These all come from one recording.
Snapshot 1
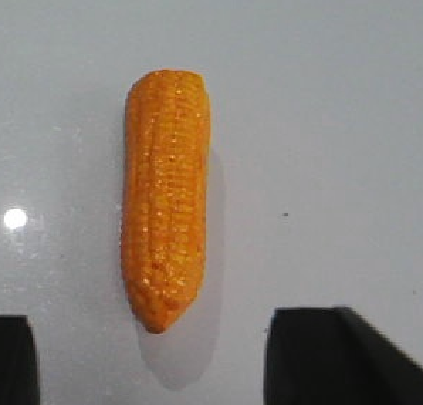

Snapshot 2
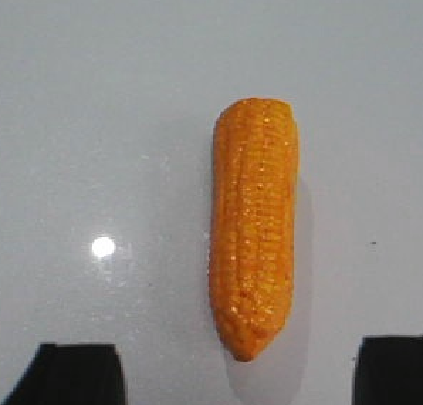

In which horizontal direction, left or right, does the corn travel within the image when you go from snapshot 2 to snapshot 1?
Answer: Left
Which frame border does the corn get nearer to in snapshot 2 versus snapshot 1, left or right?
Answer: Right
